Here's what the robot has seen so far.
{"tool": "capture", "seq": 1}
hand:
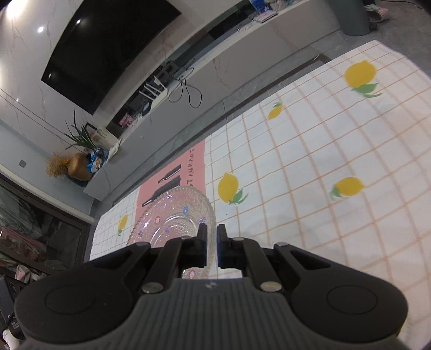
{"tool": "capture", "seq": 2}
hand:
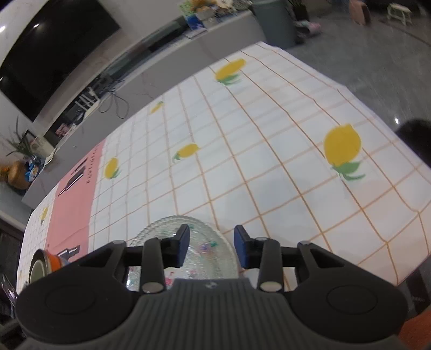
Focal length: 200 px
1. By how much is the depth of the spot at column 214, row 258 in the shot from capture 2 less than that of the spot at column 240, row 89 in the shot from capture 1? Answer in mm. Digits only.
1140
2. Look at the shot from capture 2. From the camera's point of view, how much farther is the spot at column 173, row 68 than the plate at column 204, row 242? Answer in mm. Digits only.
1072
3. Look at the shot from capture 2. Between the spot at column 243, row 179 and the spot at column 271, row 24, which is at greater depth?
spot at column 271, row 24
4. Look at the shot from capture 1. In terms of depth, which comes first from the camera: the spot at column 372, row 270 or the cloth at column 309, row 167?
spot at column 372, row 270
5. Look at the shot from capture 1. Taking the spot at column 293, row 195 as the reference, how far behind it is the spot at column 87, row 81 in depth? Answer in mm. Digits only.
1017
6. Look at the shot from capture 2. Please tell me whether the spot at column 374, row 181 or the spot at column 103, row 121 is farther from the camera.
spot at column 103, row 121
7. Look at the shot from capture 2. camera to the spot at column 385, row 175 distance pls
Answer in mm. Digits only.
155
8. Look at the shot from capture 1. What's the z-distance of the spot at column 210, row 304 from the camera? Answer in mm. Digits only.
48
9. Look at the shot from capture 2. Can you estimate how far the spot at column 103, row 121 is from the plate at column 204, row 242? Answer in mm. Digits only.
1564
